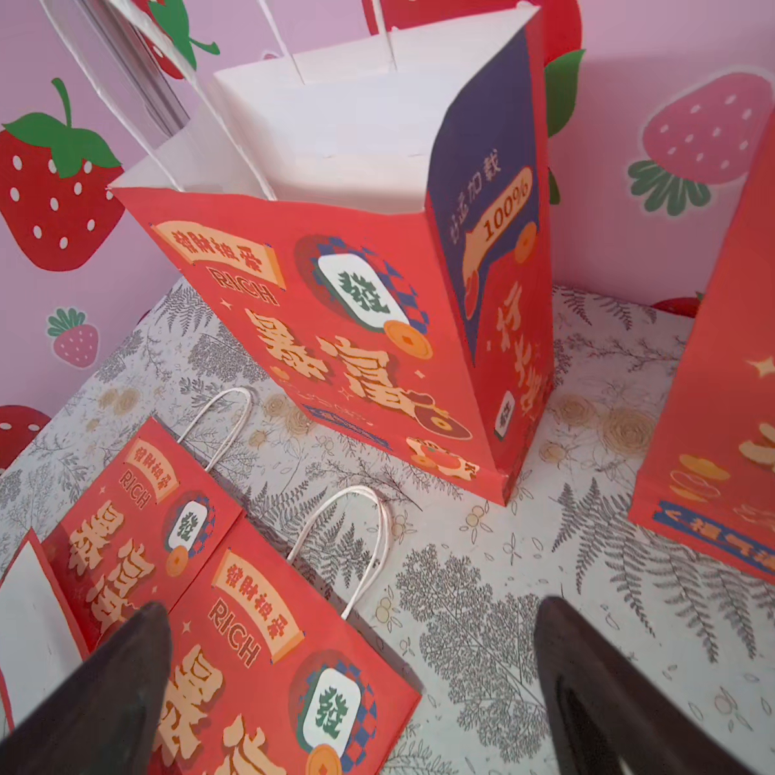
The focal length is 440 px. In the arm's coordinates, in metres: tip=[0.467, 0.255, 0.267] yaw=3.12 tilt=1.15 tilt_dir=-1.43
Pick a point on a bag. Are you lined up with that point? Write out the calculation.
Bag: pixel (354, 133)
Going straight down, the gripper lands at: (485, 706)
Error right in the image ~ -0.004 m
Error up in the image ~ 0.251 m
Image right, in the arm's axes = (cos(yaw), sin(yaw)) = (cos(3.12), sin(3.12)) = (-1.000, 0.022)
Image up, in the arm's axes = (-sin(yaw), cos(yaw)) = (-0.022, -1.000)
Move = error right * image right + error up * image up = -0.004 * (-1.000, 0.022) + 0.251 * (-0.022, -1.000) = (-0.002, -0.251) m
Target = tip + move = (0.467, 0.255) + (-0.002, -0.251) = (0.465, 0.004) m
Length of the move = sqrt((-0.002)**2 + (-0.251)**2) = 0.251 m
Lined up (within 0.02 m)? 0.251 >= 0.02, so no
